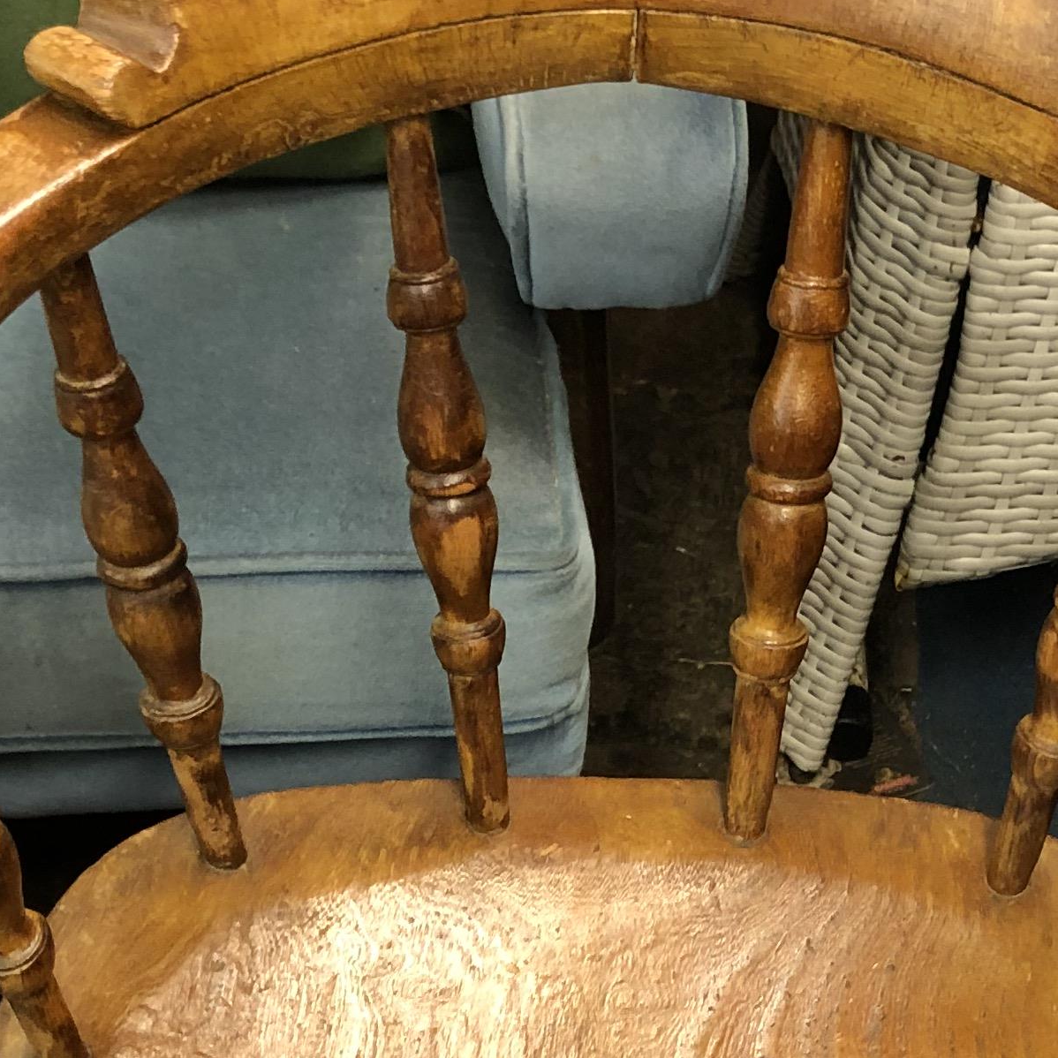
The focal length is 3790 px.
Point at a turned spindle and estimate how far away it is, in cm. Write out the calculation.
Pixel: (787, 470)
Edge pixels: (744, 839), (830, 128)
Apparent size = sqrt((830 - 744)**2 + (839 - 128)**2) = 716 px
True size ~ 22.1 cm
Depth = focal length * true size / apparent size = 3790 * 22.1 / 716 = 117.0 cm
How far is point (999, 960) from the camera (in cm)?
122.5
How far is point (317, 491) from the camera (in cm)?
142.8
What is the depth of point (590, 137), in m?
1.389
